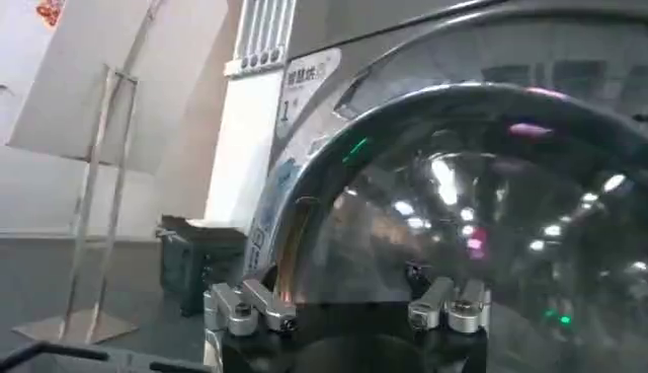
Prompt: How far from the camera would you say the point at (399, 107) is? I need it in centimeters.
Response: 34.4

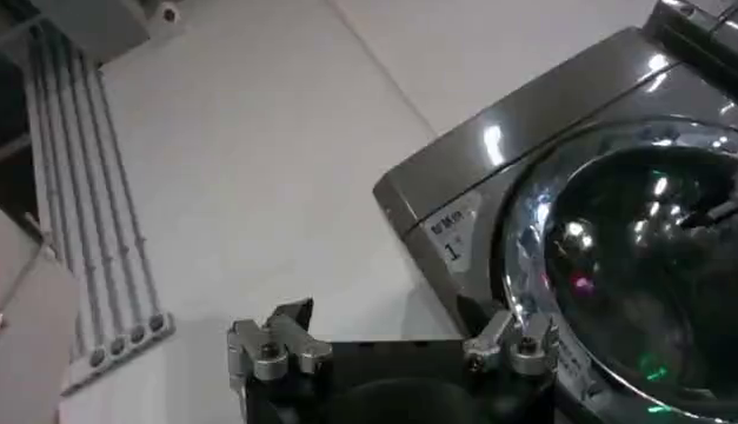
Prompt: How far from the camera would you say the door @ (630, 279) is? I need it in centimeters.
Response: 65.3

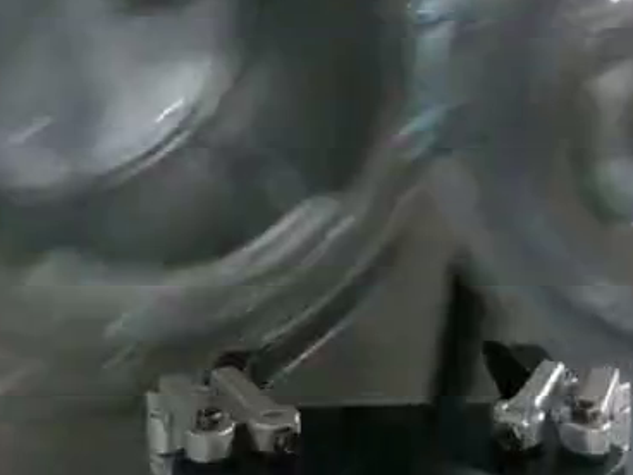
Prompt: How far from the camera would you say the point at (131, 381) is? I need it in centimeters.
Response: 50.0

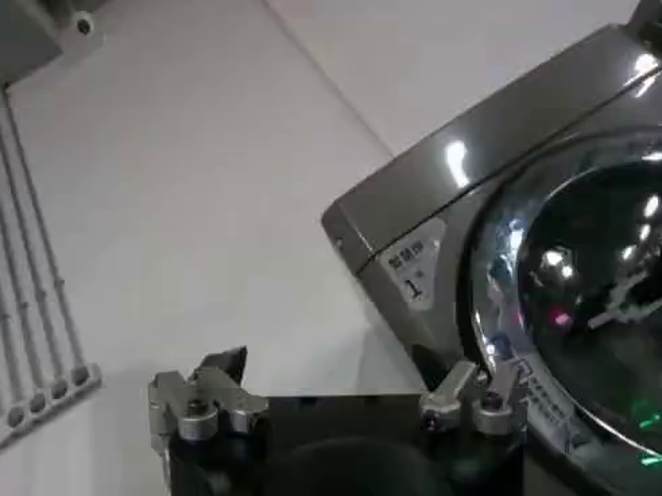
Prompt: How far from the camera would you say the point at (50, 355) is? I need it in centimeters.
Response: 173.6

